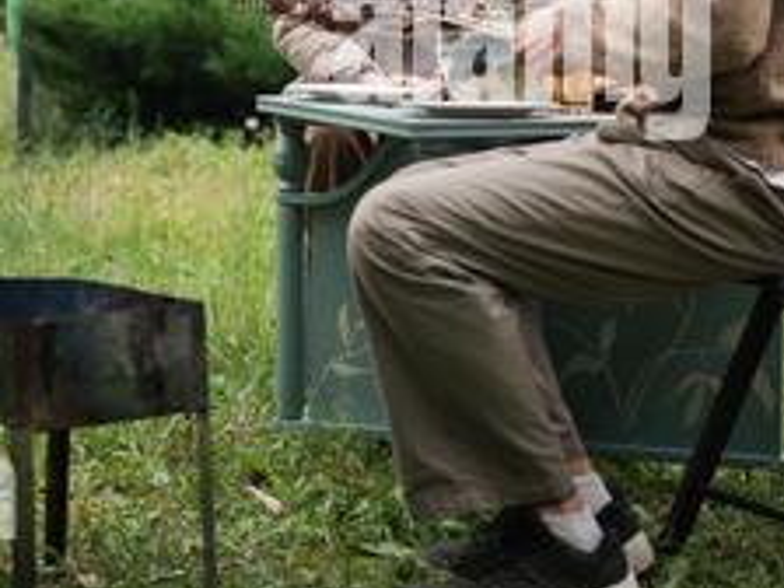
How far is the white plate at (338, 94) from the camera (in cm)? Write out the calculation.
Endpoints: (284, 92), (409, 94)
True size ≈ 24.8 cm
Size in pixels = √((409 - 284)² + (94 - 92)²) = 125 px
Focal length ≈ 2670 px
Depth = focal length · true size / size in pixels = 2670 · 24.8 / 125 = 529.7 cm
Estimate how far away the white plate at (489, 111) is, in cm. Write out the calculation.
Endpoints: (410, 110), (564, 110)
True size ≈ 29.2 cm
Size in pixels = 564 - 410 = 154 px
Depth = focal length · true size / size in pixels = 2670 · 29.2 / 154 = 506.3 cm
